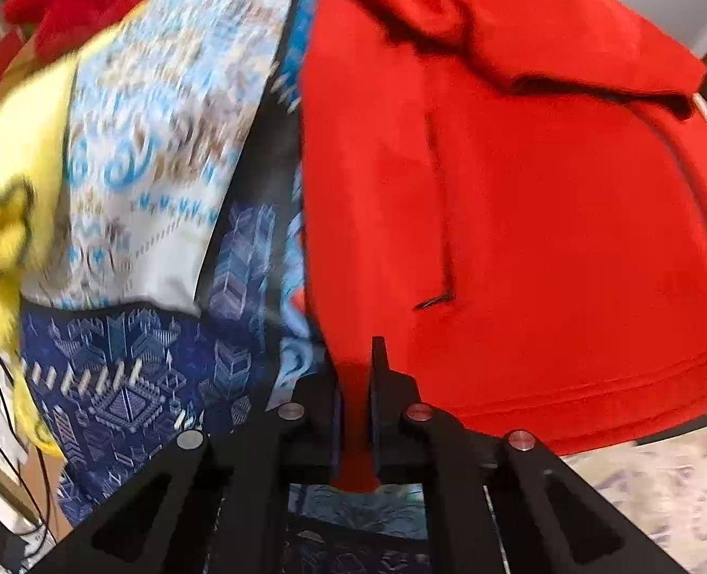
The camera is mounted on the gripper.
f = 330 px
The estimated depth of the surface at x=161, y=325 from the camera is 11.8 cm.
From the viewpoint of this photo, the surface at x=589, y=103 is 17.2 cm away.
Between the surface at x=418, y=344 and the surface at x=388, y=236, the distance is 5.0 cm.
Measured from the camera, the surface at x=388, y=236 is 14.7 cm away.
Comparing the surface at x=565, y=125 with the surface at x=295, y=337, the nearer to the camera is the surface at x=295, y=337.
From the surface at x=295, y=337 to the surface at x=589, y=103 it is 26.0 cm.
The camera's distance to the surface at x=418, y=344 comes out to 14.5 cm.
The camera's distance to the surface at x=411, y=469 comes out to 6.8 cm.
